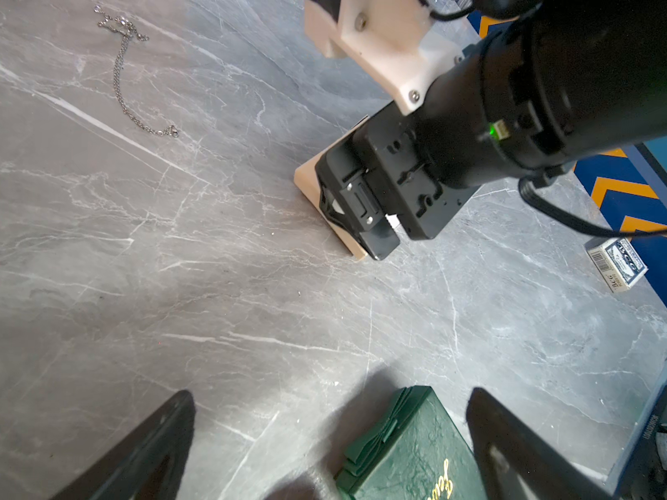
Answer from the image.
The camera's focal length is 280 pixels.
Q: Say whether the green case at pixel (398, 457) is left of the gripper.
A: no
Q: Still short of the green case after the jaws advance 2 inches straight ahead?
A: no
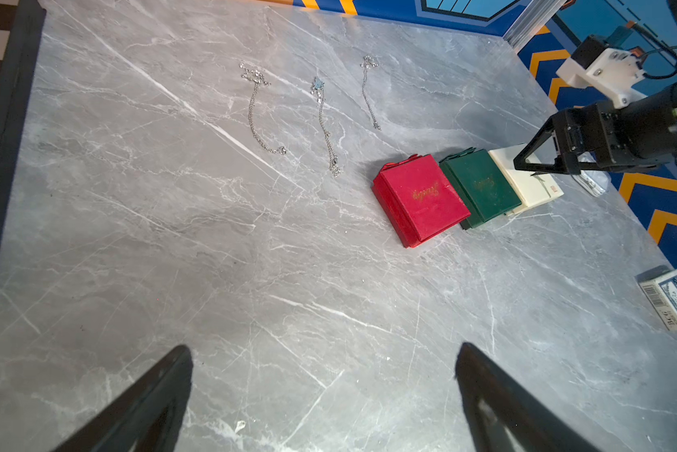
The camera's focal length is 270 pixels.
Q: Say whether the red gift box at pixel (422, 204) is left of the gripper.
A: no
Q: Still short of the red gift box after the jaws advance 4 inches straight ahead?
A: yes
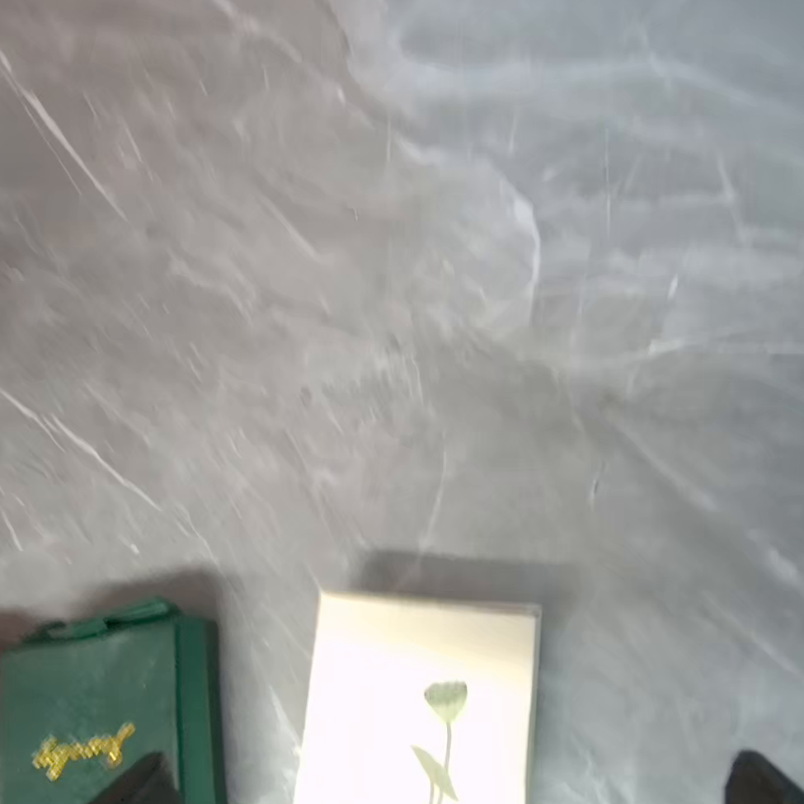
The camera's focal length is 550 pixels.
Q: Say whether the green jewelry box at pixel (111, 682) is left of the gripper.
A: yes
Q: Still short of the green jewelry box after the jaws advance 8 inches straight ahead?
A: no
